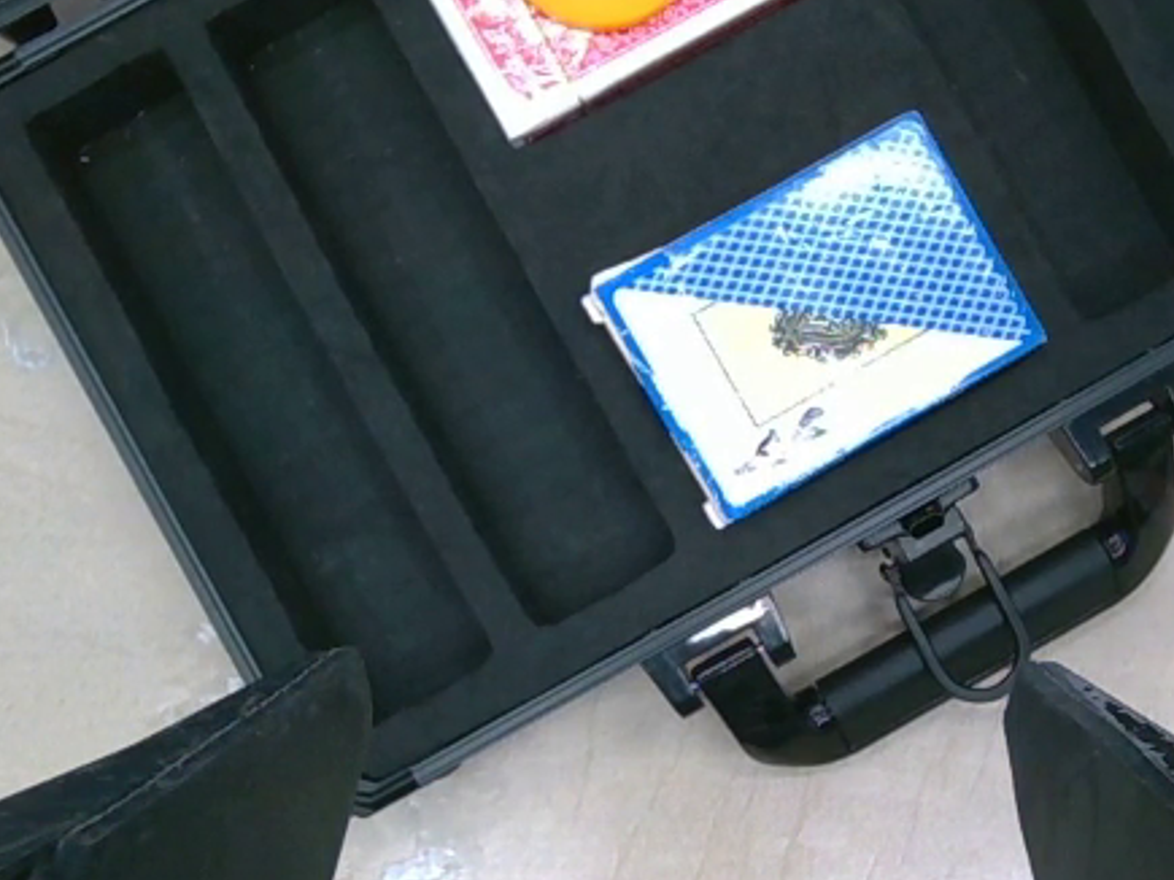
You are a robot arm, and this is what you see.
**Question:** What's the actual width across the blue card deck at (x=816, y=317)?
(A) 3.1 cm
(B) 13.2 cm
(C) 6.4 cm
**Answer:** (C) 6.4 cm

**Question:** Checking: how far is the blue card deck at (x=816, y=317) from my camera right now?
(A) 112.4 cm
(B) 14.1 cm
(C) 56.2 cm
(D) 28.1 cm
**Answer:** (D) 28.1 cm

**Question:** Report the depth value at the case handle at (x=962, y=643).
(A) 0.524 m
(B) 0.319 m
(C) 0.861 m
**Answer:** (B) 0.319 m

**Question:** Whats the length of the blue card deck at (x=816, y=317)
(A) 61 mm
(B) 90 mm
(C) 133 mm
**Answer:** (B) 90 mm

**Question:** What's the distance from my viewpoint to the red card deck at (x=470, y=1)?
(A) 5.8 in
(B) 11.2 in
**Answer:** (B) 11.2 in

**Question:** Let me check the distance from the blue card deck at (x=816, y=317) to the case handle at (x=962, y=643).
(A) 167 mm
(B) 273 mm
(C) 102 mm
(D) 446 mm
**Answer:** (C) 102 mm

